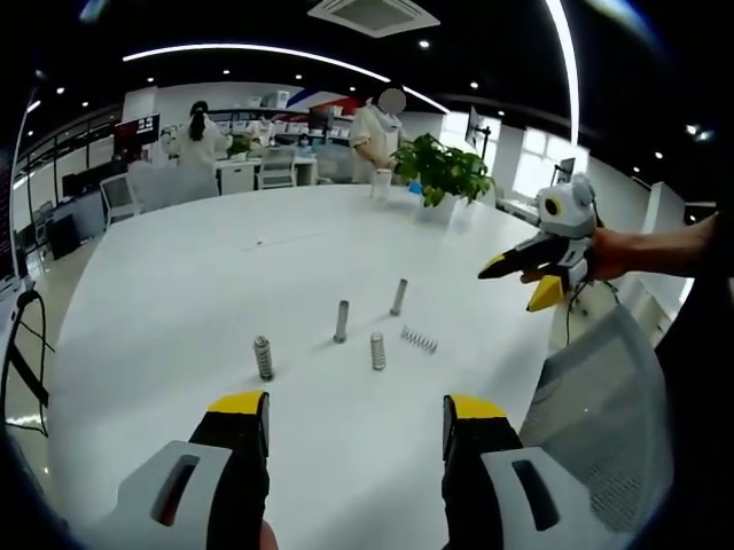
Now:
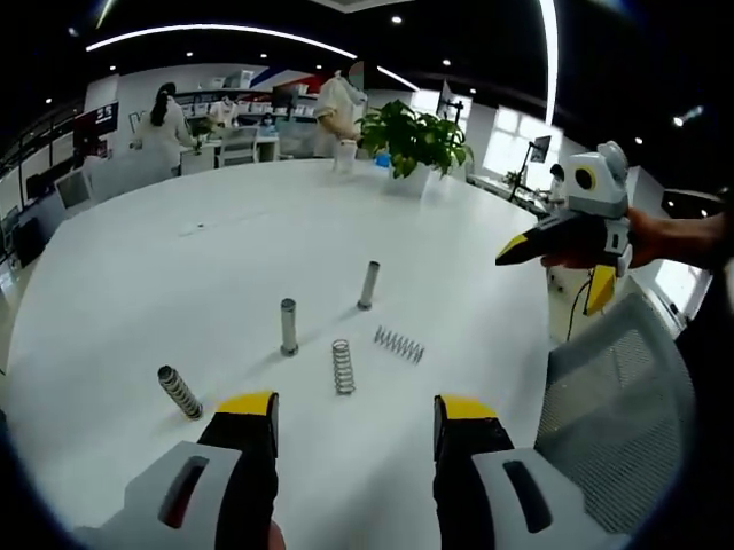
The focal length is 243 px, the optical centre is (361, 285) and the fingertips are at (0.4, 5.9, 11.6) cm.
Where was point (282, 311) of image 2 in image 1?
[339, 308]
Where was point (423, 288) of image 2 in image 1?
[443, 301]
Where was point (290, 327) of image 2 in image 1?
[343, 321]
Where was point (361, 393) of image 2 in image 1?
[390, 370]
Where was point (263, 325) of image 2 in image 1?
[316, 321]
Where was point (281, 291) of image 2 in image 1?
[332, 298]
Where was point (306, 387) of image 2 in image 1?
[351, 364]
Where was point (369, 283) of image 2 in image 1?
[399, 296]
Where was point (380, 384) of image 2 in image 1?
[404, 365]
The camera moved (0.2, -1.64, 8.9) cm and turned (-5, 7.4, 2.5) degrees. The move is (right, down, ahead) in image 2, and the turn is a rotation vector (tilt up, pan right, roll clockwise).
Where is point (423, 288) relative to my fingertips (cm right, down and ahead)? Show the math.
Same point in image 1: (443, 301)
Lens distortion: too large to triangulate
Depth by eye ≈ 33.8 cm
Right of the camera ≈ 8.8 cm
Down from the camera ≈ 0.4 cm
From the fingertips = (right, down, depth) - fingertips = (8.8, 0.4, 33.8) - (0.4, 5.9, 11.6) = (8.4, -5.5, 22.2) cm
Between the fingers? no
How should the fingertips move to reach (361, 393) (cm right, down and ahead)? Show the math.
Same point in image 1: (390, 370)
Lens distortion: small
Corrected for the turn = (390, 370) rotated by (5, -7.4, -2.5) degrees = (361, 346)
Shift in y = 346 - 393 = -47 px
Pixels from centre = 346 - 285 = 61 px
Depth = (focal length * move down - pixels from centre * move ahead) / shift = (243 * (-1.64) - 61 * 8.9) / (-47) = (-398.52 - 542.9) / (-47) = -941.42 / (-47) = 20.0 cm
Right of the camera ≈ 0.0 cm
Down from the camera ≈ 9.6 cm
From the fingertips = (right, down, depth) - fingertips = (0.0, 9.6, 20.0) - (0.4, 5.9, 11.6) = (-0.4, 3.7, 8.4) cm
Between the fingers? no
